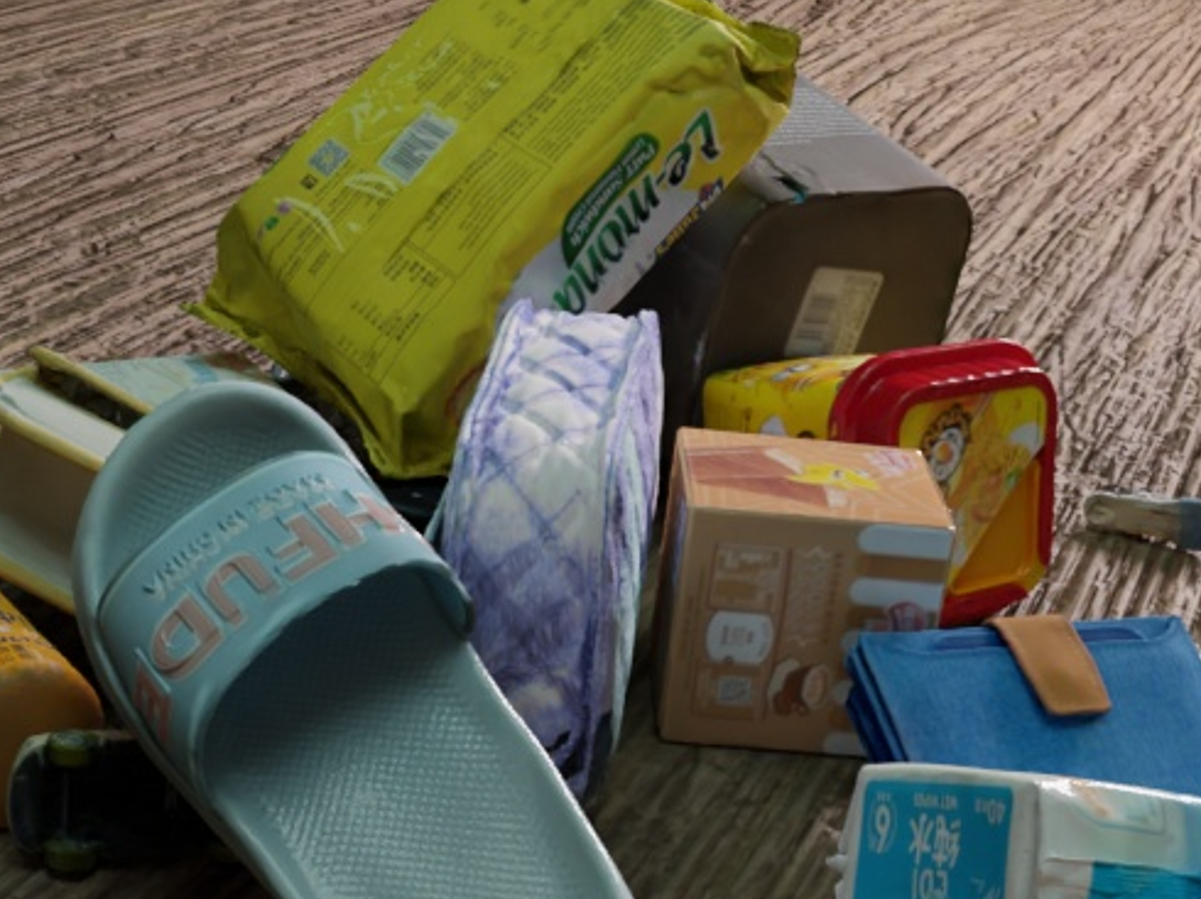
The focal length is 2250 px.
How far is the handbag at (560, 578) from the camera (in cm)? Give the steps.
Edges: (643, 311), (572, 794)
Actual size ≈ 17.2 cm
Size in pixels = √((643 − 572)² + (794 − 311)²) = 488 px
Depth = focal length × actual size ÷ size in pixels = 2250 × 17.2 ÷ 488 = 79.3 cm
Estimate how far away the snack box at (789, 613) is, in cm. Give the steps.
Edges: (805, 440), (805, 753)
Actual size ≈ 11.5 cm
Size in pixels = 753 − 440 = 313 px
Depth = focal length × actual size ÷ size in pixels = 2250 × 11.5 ÷ 313 = 82.7 cm
